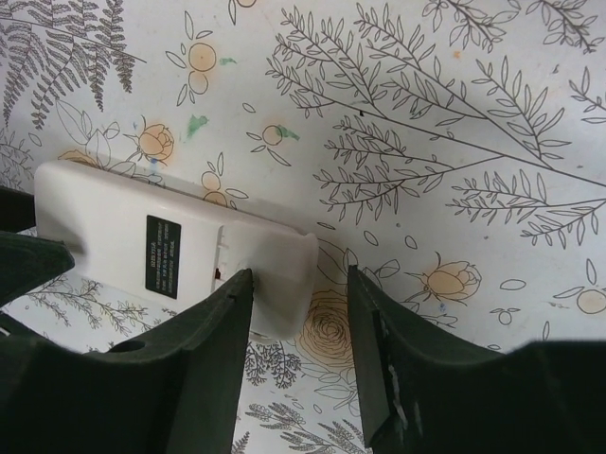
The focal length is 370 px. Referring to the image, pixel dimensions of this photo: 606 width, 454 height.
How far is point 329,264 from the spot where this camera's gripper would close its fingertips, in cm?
1.6

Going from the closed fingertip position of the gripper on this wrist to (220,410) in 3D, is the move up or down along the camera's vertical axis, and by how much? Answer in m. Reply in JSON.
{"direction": "down", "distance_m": 0.024}

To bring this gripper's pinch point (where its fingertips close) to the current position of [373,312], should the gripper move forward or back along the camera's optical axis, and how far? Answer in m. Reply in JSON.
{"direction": "back", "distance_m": 0.051}

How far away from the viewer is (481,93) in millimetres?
122

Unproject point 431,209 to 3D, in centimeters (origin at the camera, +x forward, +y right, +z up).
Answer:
(13.8, 4.7, 0.8)

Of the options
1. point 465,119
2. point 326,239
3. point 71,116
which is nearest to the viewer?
point 465,119

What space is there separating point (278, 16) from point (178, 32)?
0.145 ft

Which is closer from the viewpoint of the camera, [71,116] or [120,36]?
[120,36]

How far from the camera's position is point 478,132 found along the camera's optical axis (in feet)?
0.412

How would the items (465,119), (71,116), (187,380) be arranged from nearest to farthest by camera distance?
(187,380) < (465,119) < (71,116)

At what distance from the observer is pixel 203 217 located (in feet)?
0.497

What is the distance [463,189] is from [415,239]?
2.5 centimetres

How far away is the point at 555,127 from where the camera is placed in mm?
118

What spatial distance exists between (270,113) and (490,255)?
0.327ft

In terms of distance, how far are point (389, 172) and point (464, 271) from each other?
0.155 ft

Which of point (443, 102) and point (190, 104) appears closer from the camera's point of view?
point (443, 102)

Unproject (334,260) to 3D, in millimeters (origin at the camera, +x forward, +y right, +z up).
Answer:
(156, 13, -12)

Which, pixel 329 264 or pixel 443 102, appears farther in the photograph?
pixel 329 264

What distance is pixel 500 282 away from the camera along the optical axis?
13.7 cm

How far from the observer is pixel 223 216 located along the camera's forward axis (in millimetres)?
151

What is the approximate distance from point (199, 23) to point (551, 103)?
131mm

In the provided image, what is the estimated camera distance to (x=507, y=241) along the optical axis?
5.21 inches

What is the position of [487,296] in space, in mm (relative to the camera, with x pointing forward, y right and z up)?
(140, 70, -25)

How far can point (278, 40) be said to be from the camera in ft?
0.454

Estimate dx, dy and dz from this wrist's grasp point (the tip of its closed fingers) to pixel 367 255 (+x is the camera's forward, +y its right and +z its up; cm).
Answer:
(0.2, 2.8, 0.9)

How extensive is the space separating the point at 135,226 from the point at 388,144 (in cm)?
11.2

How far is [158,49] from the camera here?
155 millimetres
